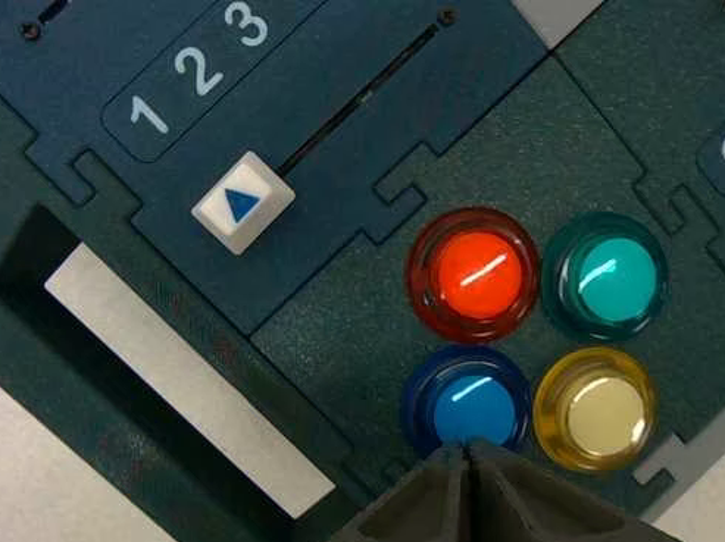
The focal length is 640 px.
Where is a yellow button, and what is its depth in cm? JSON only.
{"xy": [596, 410], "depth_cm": 15.8}
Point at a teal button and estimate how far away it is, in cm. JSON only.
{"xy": [605, 275], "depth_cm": 15.2}
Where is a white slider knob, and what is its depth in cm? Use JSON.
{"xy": [241, 204], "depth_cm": 13.3}
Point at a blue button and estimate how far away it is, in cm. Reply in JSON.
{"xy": [472, 404], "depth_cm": 15.3}
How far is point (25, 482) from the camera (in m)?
0.23
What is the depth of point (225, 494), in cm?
16.3
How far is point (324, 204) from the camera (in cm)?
14.9
